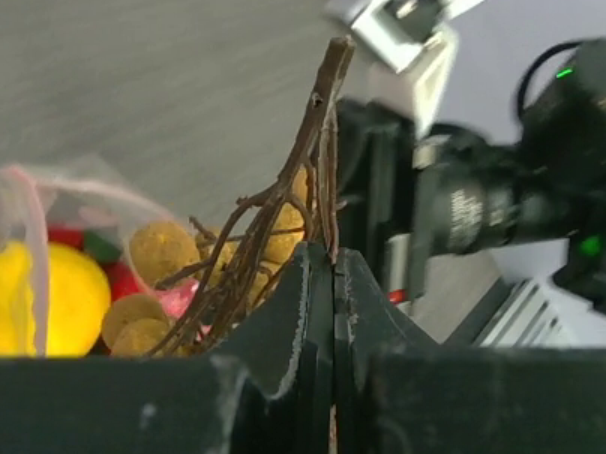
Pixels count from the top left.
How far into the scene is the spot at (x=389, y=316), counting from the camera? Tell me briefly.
The spot at (x=389, y=316) sits 9.6 cm from the camera.

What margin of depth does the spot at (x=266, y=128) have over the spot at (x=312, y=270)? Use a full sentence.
Along the optical axis, the spot at (x=266, y=128) is offset behind the spot at (x=312, y=270) by 54.1 cm.

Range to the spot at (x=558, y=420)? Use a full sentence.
Measured from the camera, the spot at (x=558, y=420) is 3.2 cm away.

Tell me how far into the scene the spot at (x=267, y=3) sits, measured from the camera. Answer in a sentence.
The camera's distance to the spot at (x=267, y=3) comes out to 71.9 cm.

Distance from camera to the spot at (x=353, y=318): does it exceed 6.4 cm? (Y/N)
Y

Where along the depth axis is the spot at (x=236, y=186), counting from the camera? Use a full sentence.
The distance between the lens and the spot at (x=236, y=186) is 61.9 cm.

